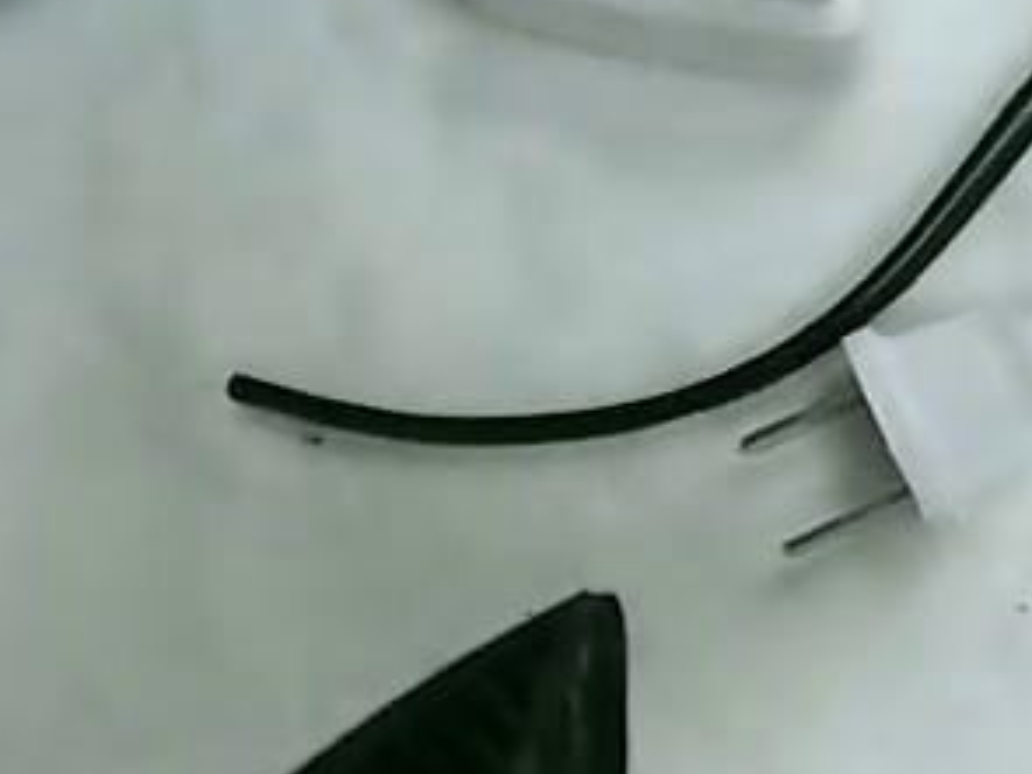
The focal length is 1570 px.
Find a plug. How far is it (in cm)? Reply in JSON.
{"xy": [967, 397], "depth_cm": 17.9}
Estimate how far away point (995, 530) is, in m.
0.179
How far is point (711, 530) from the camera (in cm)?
18.6
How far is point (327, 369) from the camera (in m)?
0.198
